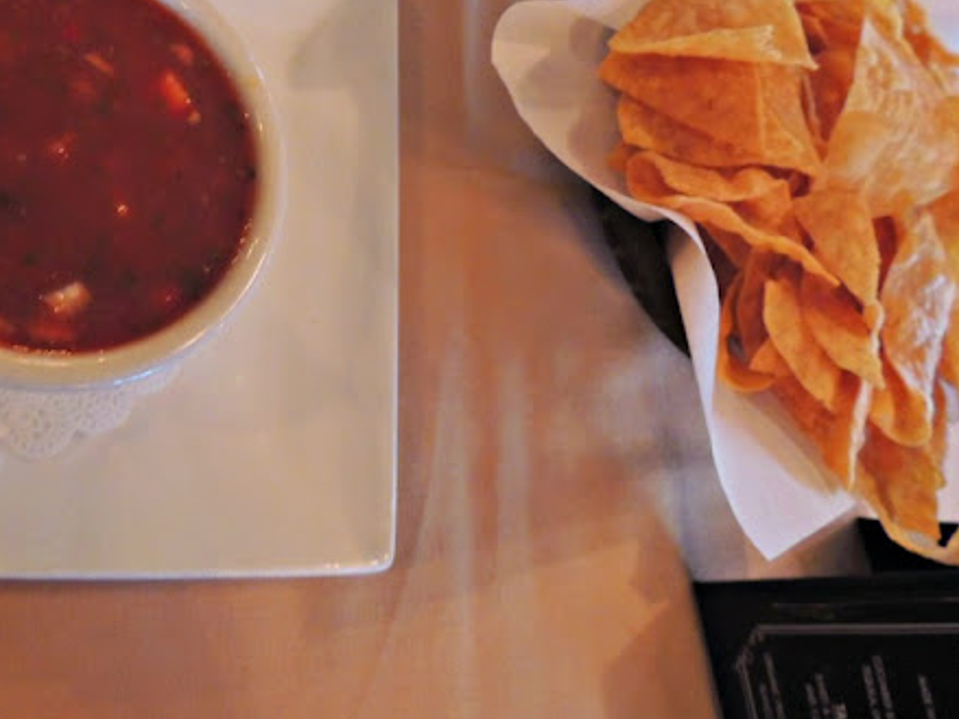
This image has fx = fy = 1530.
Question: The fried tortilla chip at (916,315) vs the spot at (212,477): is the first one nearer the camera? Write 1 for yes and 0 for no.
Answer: 0

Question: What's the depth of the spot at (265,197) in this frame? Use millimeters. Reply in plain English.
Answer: Along the camera's viewing axis, the spot at (265,197) is 380 millimeters out.

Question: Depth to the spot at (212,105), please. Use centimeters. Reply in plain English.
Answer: Along the camera's viewing axis, the spot at (212,105) is 38.2 centimeters out.

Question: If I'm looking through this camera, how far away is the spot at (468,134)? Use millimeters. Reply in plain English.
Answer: The depth of the spot at (468,134) is 482 millimeters.

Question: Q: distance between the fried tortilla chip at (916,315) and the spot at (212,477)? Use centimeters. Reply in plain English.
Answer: The actual distance between the fried tortilla chip at (916,315) and the spot at (212,477) is close to 23.0 centimeters.

